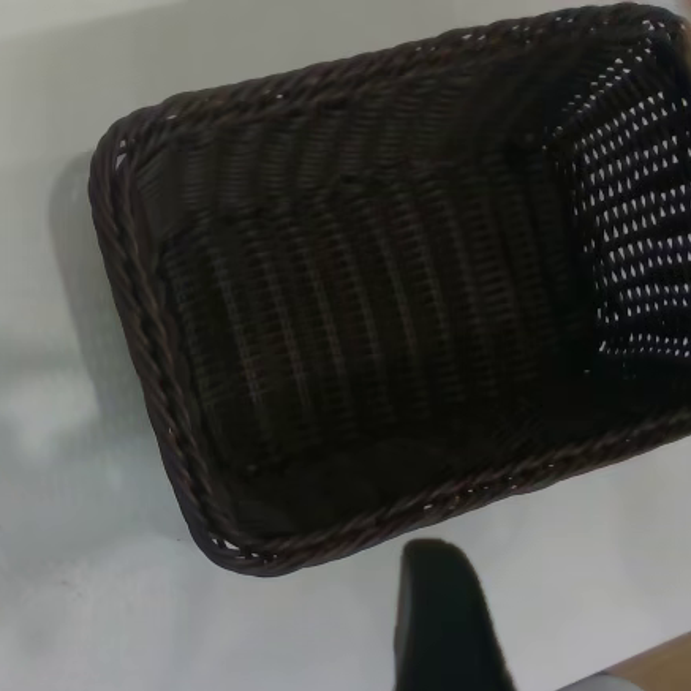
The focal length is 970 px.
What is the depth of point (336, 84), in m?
0.399
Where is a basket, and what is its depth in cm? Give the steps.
Position in the image: (147, 332)
Opposite edges: (370, 53), (488, 503)
Size in the image = √((488 − 370)² + (503 − 53)²) = 465 px
Real size ≈ 19.7 cm
Depth = focal length × real size / size in the image = 970 × 19.7 / 465 = 41.1 cm
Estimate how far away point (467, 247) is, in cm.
51.2
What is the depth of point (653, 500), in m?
0.568
